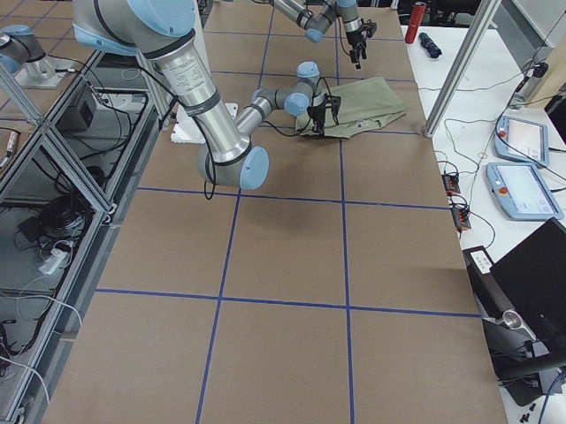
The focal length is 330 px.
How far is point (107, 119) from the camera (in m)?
2.605
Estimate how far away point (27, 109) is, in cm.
147.6
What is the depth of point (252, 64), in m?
1.773
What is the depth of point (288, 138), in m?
1.439
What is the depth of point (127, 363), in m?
0.918
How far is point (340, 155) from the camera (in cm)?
138.2
